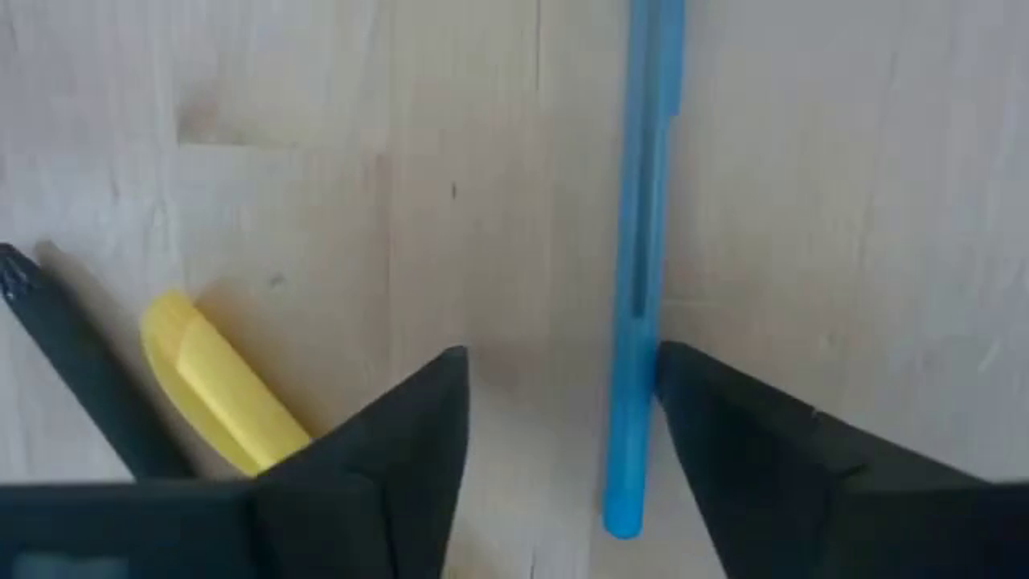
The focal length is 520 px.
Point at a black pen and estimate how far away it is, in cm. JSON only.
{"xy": [73, 378], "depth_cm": 10.5}
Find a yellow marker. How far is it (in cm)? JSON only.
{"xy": [217, 386], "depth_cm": 9.9}
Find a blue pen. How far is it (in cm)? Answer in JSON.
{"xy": [639, 242], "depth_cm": 9.1}
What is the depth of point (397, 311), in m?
0.096
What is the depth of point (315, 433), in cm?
10.5
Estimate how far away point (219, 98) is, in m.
0.095
